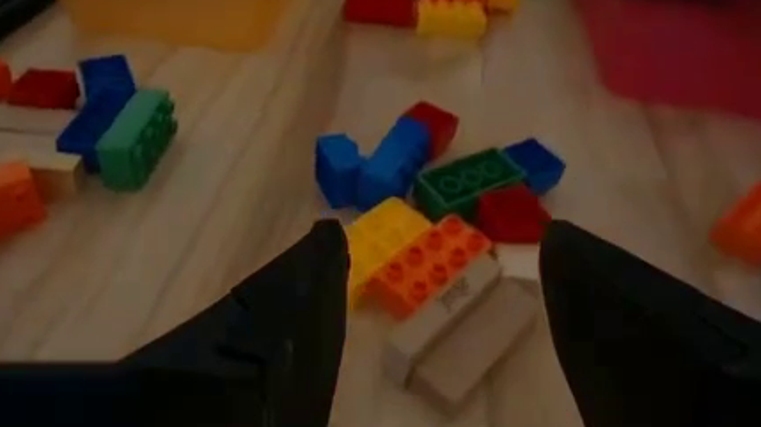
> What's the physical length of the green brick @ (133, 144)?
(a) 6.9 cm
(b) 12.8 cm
a
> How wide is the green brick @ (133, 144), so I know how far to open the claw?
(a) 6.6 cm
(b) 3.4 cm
b
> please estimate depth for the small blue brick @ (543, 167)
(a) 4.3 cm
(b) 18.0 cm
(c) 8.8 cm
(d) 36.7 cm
d
